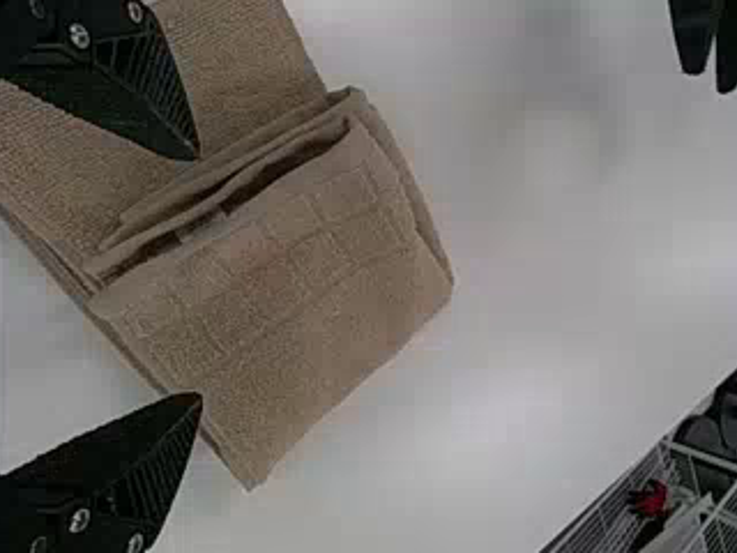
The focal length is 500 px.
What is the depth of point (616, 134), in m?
0.462
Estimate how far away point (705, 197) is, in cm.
53.9
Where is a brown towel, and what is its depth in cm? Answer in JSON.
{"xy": [249, 261], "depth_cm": 27.3}
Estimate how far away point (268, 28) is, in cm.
28.8
